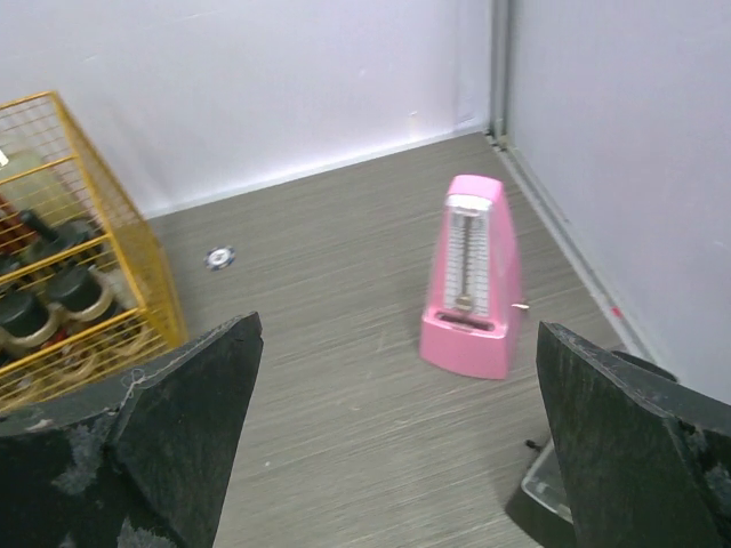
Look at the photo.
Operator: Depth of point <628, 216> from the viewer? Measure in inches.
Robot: Its depth is about 19.5 in.
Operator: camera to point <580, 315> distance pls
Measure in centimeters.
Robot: Maybe 51.8 cm.
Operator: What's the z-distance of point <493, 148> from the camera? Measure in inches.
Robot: Roughly 28.4 in from the viewpoint.
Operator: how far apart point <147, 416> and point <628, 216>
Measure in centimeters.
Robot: 52.0 cm or so.
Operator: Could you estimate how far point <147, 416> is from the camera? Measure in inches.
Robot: Its depth is about 3.5 in.
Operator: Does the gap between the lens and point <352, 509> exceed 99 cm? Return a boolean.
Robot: false
